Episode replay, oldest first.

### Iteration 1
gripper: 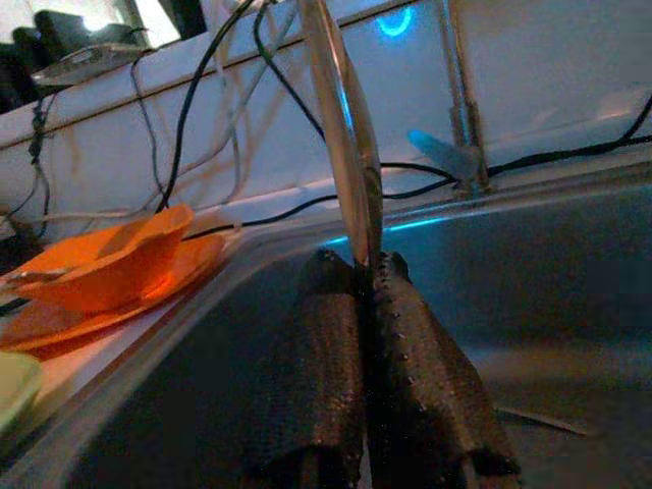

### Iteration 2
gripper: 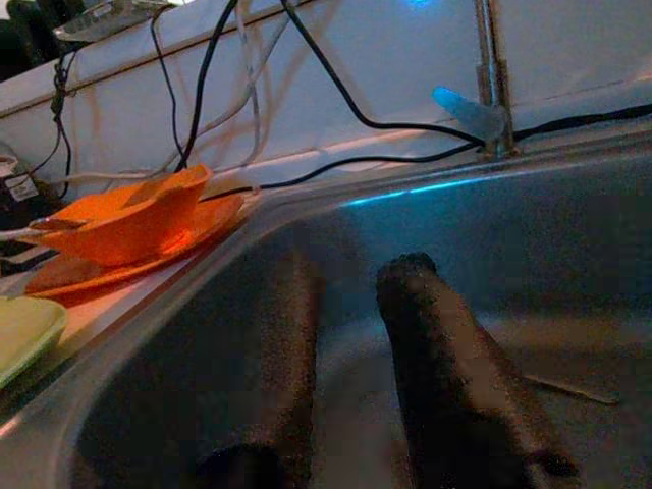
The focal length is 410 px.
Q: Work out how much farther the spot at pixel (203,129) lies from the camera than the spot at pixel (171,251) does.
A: approx. 5.5 inches
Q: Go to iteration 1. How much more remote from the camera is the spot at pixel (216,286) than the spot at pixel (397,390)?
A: approx. 12.7 inches
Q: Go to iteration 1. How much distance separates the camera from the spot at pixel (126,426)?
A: approx. 9.8 inches
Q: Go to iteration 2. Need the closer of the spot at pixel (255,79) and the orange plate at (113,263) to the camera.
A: the orange plate at (113,263)
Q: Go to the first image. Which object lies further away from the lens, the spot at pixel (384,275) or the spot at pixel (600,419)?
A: the spot at pixel (600,419)
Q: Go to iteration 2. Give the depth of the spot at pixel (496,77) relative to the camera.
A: approx. 14.6 inches
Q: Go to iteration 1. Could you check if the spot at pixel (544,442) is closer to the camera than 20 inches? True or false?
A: true
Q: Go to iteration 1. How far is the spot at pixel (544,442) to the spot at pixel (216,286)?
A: approx. 12.2 inches
